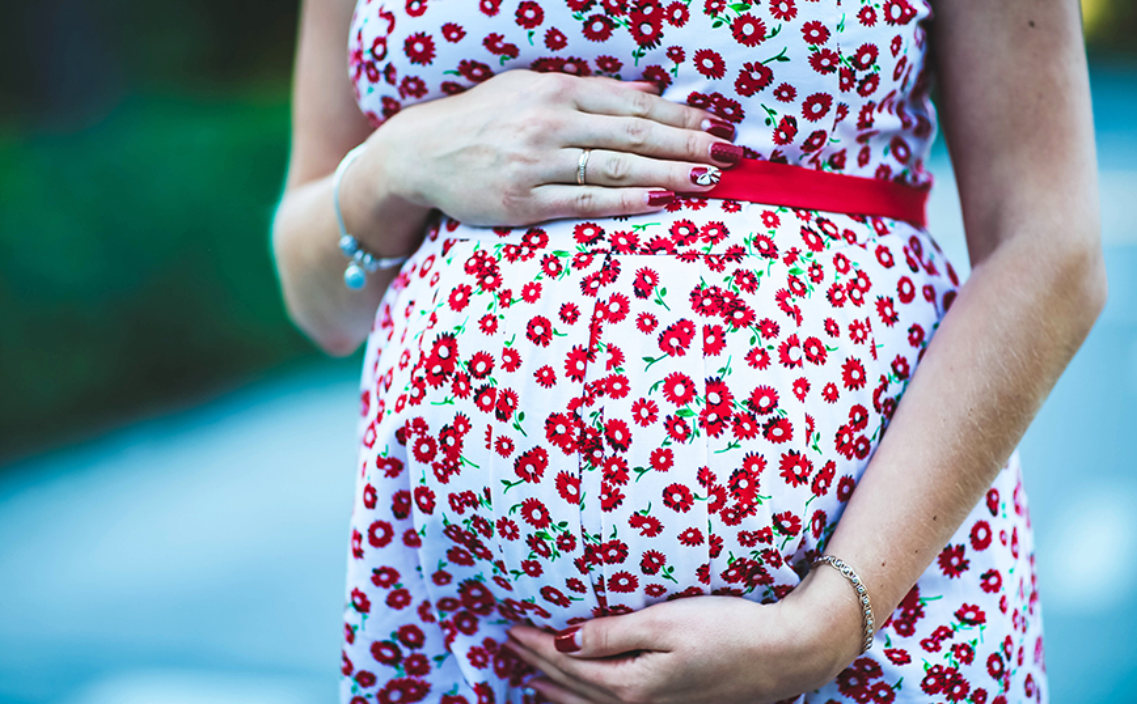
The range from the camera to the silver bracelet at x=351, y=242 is 58.9 centimeters.
